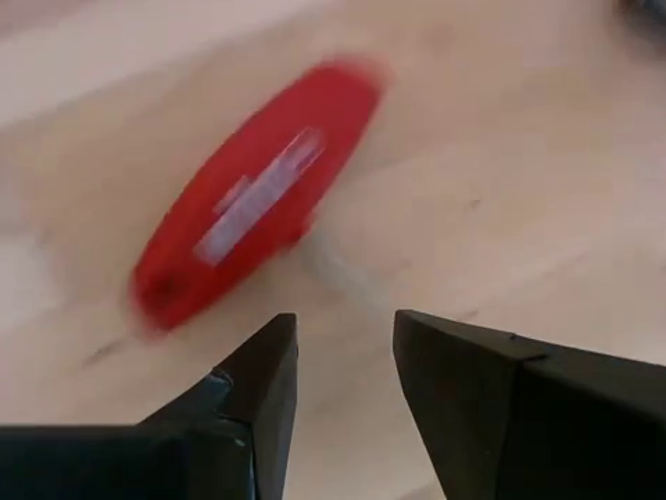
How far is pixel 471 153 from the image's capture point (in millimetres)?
124

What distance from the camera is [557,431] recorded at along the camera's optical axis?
0.05 m

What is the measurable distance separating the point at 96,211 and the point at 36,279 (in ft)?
0.07

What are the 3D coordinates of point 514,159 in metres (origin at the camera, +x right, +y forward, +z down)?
(0.050, 0.127, -0.025)

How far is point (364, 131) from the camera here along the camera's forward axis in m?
0.11

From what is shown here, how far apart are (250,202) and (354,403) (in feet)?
0.21

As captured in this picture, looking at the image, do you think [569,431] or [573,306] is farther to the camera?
[573,306]

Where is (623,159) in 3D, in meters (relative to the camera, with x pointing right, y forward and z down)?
(0.084, 0.135, -0.026)

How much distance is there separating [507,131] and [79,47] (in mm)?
110

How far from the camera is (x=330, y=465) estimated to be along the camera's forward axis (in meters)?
0.13

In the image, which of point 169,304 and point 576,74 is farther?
point 576,74

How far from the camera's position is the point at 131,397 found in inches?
4.43

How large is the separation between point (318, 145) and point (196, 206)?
0.03 meters

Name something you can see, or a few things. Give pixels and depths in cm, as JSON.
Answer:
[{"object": "red-handled screwdriver", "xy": [253, 195], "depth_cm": 9.7}]

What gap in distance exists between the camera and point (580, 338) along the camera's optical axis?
0.14 meters

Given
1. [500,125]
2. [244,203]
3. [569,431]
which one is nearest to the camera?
[569,431]

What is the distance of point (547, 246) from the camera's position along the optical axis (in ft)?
0.44

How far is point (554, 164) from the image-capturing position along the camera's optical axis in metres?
0.13
